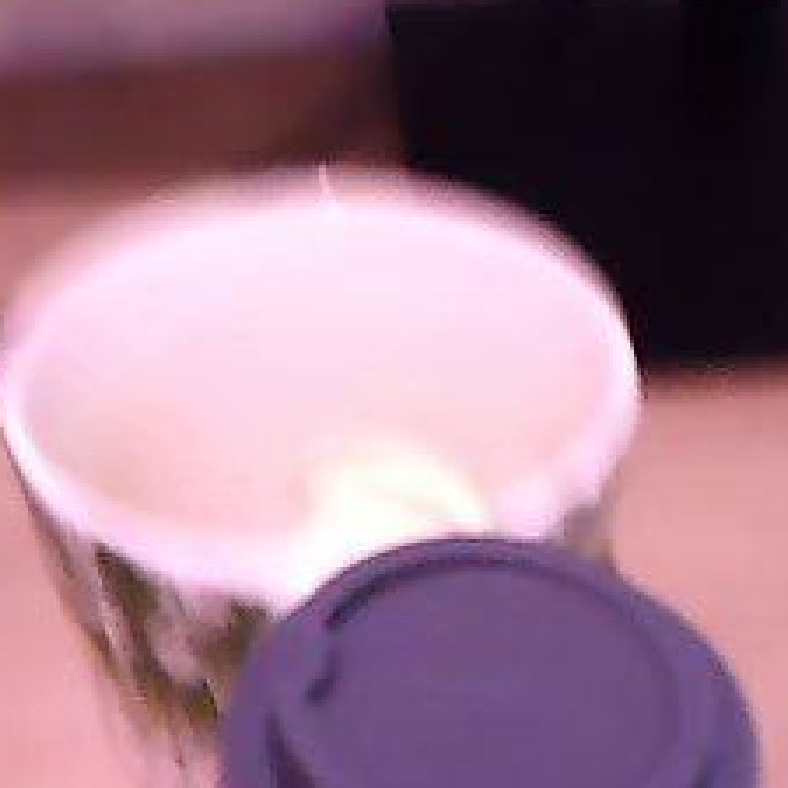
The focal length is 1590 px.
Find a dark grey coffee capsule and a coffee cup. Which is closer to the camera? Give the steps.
Dark grey coffee capsule: pixel (495, 758), depth ≈ 10.1 cm
Coffee cup: pixel (316, 446), depth ≈ 25.9 cm
Comparison: 10.1 < 25.9
Closer: dark grey coffee capsule
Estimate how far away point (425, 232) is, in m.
0.24
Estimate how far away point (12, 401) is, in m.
0.20
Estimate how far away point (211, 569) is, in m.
0.18
